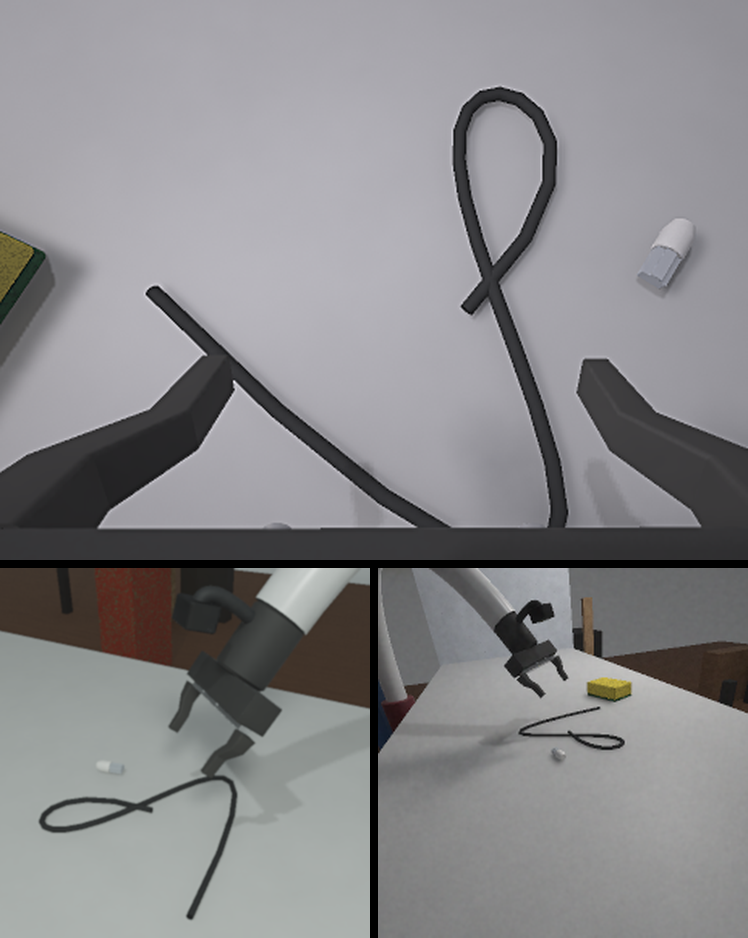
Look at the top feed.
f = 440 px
closer to camera: the plug at pixel (668, 252) or the spot at (409, 116)?
The plug at pixel (668, 252)

closer to camera: the spot at (395, 379) or the spot at (182, 177)?
The spot at (395, 379)

closer to camera: the spot at (15, 230) or the spot at (395, 394)?
The spot at (395, 394)

How far does the camera sit from the spot at (33, 391) (inches)? No need to be exact.
About 9 in

